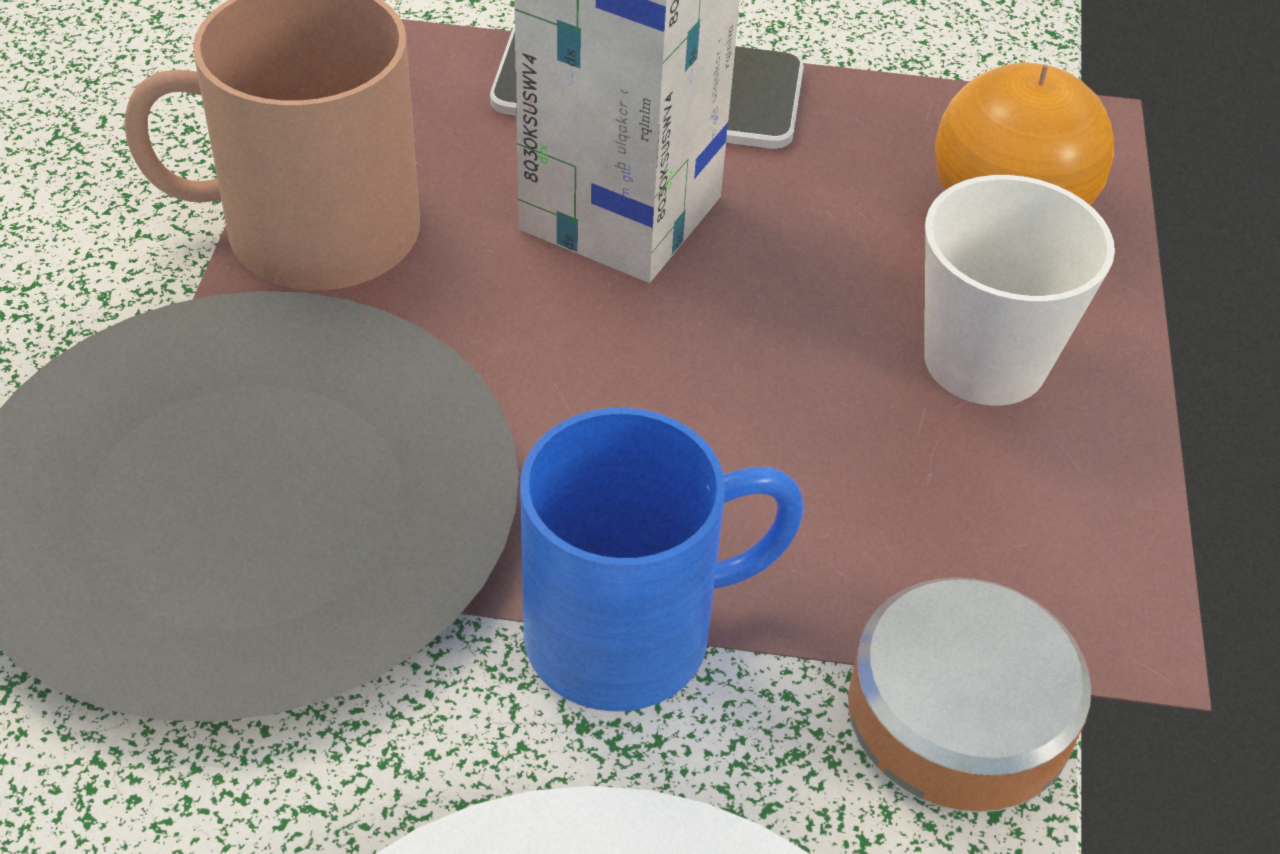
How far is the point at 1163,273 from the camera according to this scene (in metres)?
2.198

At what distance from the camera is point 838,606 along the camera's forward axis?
2.196 feet

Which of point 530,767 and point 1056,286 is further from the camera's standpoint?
point 1056,286

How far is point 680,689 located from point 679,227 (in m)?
0.249

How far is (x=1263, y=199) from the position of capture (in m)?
2.307

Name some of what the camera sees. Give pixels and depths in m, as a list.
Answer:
- can (968, 694): 0.602 m
- cup (1013, 257): 0.756 m

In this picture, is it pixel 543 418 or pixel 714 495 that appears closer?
pixel 714 495

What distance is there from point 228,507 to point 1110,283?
421mm

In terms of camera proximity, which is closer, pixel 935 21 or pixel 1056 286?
pixel 1056 286

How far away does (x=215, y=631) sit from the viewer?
25.37 inches

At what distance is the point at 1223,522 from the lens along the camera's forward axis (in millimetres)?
1920

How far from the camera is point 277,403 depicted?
0.725 meters

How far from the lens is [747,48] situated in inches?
35.56

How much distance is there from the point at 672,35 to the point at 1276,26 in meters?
2.172

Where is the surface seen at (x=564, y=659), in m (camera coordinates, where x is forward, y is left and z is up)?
(0.617, 0.028, -0.085)

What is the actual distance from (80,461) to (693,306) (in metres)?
0.279

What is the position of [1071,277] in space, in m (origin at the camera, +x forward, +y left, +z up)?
(0.737, -0.189, 0.065)

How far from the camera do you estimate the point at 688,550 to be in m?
0.572
